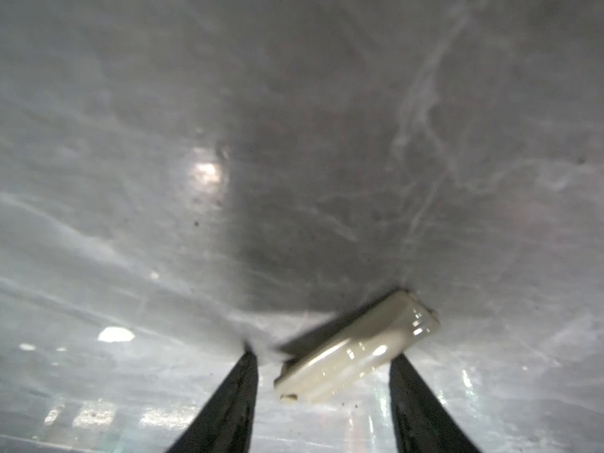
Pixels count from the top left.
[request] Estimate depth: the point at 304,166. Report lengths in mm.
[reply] Approximately 50 millimetres.
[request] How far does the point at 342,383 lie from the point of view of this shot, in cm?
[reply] Approximately 9.2 centimetres.
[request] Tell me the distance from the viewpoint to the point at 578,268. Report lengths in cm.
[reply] Approximately 6.2 centimetres.
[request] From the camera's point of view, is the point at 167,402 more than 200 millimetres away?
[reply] Nope.
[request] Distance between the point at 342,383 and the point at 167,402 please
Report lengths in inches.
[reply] Approximately 3.6 inches.
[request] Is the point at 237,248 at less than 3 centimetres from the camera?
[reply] Nope.
